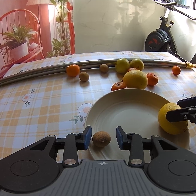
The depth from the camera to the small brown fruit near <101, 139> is 154 millimeters.
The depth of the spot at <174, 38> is 1031 millimeters.
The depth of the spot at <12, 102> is 249 millimeters.
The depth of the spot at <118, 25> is 1217 millimeters.
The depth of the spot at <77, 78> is 322 millimeters.
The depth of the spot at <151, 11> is 1110 millimeters.
